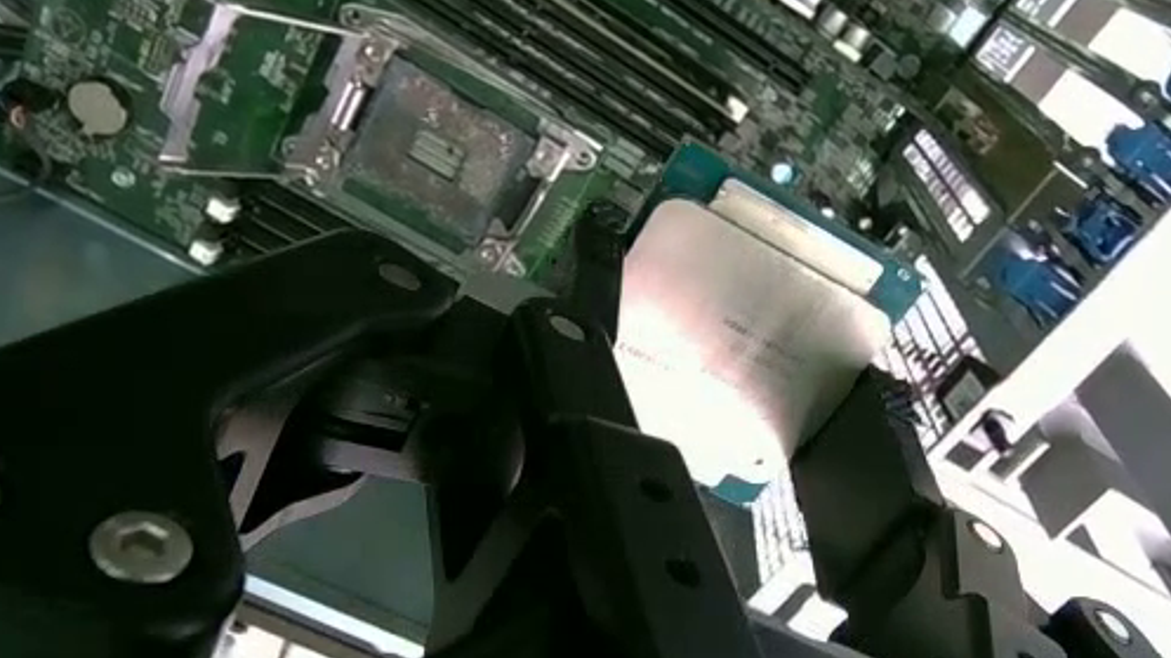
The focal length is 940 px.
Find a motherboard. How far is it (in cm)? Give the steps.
Position in the image: (434, 43)
Edge pixels: (24, 60), (929, 60)
Span in pixels = 929 - 24 = 905 px
Physical span: about 32.6 cm
Depth = focal length * physical span / span in pixels = 940 * 32.6 / 905 = 33.9 cm
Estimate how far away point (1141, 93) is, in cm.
23.5
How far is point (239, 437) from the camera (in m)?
0.083
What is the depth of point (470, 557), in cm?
10.4
